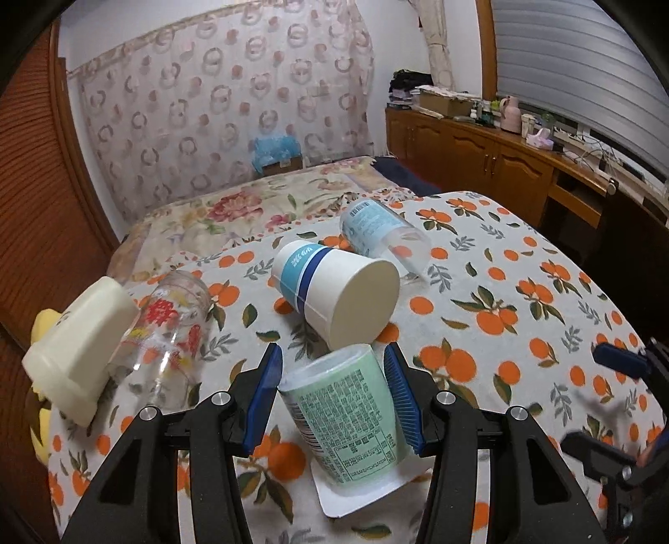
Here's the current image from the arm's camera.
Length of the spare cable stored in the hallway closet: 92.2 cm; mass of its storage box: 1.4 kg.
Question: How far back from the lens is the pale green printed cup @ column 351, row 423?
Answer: Estimated at 8.7 cm.

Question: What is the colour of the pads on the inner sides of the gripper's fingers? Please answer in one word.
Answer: Blue

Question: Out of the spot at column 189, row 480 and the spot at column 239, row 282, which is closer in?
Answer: That's the spot at column 189, row 480.

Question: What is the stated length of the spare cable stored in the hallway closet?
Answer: The stated length of the spare cable is 92.2 cm.

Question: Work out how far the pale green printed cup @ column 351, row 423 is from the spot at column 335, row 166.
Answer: That's roughly 139.1 cm.

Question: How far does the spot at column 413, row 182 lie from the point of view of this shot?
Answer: Roughly 105.7 cm.

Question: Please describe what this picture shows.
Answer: A robotic gripper is positioned over a patterned cloth on which several cups lie, in a room with a bed, a curtain and wooden cabinets.

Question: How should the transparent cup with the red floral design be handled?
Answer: Gently, with a light grip.

